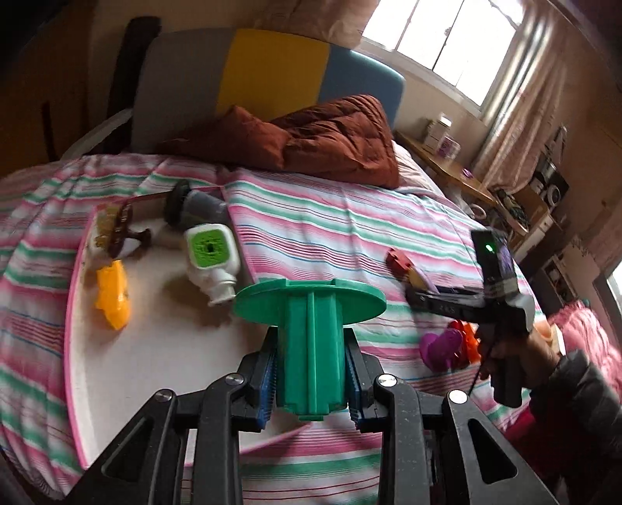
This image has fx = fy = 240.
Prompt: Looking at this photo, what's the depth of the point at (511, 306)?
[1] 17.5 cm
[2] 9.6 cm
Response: 1

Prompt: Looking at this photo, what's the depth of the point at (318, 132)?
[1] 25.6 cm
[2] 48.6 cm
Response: 2

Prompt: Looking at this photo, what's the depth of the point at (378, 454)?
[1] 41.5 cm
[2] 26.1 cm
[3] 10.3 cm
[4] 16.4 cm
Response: 4

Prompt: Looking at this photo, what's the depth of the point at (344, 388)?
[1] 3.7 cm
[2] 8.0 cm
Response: 2

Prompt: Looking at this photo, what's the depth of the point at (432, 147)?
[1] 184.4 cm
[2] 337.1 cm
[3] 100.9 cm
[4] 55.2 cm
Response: 3

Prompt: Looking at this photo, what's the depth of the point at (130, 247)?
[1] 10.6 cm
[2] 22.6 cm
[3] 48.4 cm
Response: 2

